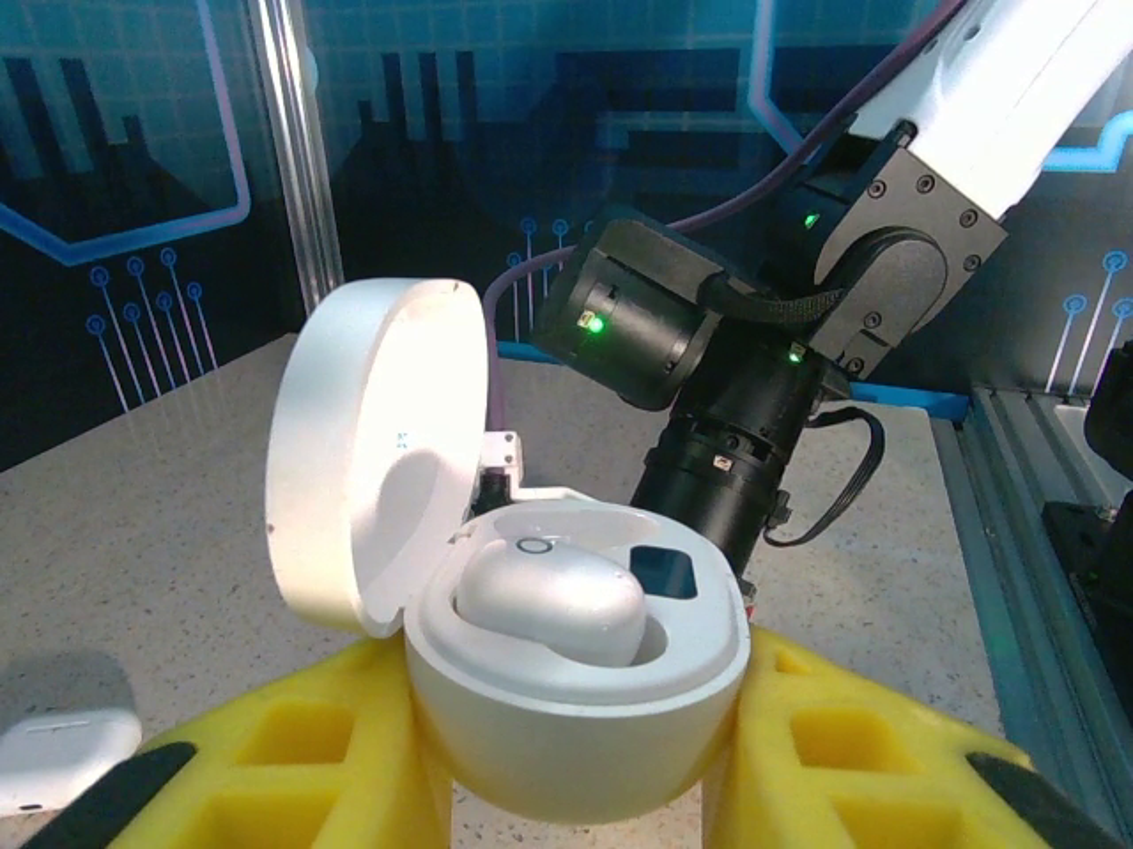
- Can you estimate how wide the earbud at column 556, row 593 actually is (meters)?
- 0.011 meters
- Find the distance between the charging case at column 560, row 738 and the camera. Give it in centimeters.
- 6.3 centimeters
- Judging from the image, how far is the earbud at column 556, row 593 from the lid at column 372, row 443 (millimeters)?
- 34 millimeters
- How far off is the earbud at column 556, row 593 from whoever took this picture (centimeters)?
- 7.0 centimeters
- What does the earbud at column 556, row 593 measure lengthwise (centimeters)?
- 2.0 centimeters
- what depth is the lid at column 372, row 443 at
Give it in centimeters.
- 8.9 centimeters
